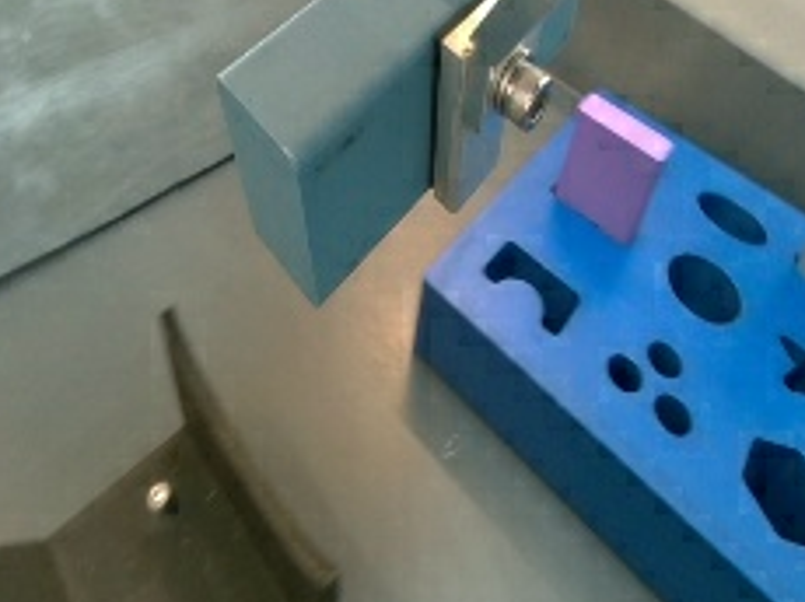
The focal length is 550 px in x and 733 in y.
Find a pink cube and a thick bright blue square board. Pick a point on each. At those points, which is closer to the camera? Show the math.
Pink cube: at (614, 169), depth ≈ 32.3 cm
Thick bright blue square board: at (684, 390), depth ≈ 28.0 cm
Depths: 28.0 < 32.3
Closer: thick bright blue square board
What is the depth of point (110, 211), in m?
0.371
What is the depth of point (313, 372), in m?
0.324
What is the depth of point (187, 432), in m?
0.288
